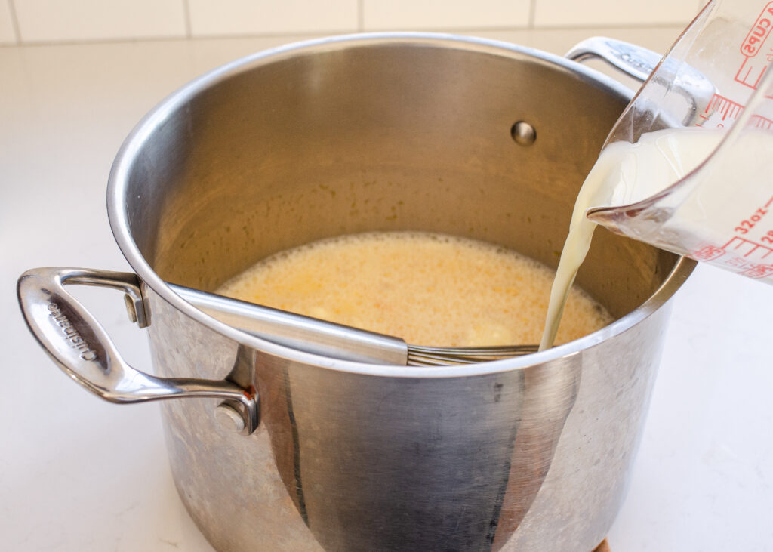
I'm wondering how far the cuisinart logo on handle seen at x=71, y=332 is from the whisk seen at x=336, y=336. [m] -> 0.121 m
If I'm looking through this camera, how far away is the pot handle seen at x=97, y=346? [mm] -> 486 mm
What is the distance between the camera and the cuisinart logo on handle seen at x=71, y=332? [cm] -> 49.1 cm
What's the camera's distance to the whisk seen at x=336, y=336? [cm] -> 55.9 cm
